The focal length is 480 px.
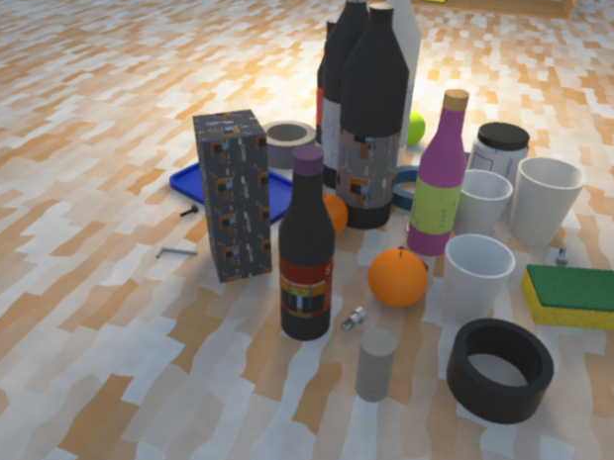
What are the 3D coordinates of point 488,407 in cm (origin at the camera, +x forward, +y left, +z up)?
(47.6, -17.8, -17.3)

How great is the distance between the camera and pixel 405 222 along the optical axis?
2.469 feet

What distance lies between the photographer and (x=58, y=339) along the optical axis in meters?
0.565

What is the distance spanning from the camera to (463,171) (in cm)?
61.7

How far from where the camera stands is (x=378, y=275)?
58.1 cm

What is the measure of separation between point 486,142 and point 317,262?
1.304 feet

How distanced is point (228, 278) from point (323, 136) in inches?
11.68

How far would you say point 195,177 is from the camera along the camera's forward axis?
0.849 metres

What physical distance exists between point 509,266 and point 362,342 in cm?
20.7

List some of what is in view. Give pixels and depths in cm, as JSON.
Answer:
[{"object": "cylinder", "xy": [374, 364], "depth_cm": 46.7}, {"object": "bottle", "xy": [371, 122], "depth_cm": 63.1}, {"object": "cup", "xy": [480, 209], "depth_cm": 67.0}]

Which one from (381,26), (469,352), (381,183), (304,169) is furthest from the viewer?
(381,183)

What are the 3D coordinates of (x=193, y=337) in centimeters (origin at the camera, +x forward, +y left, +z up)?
(56.9, 13.2, -12.5)

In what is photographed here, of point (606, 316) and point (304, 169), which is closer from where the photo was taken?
point (304, 169)

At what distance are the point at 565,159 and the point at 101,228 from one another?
0.841 meters

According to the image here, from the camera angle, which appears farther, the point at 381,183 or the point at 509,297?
the point at 381,183

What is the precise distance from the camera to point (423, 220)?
25.96 inches

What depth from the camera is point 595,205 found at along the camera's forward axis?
0.800 meters

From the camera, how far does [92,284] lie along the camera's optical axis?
0.638 m
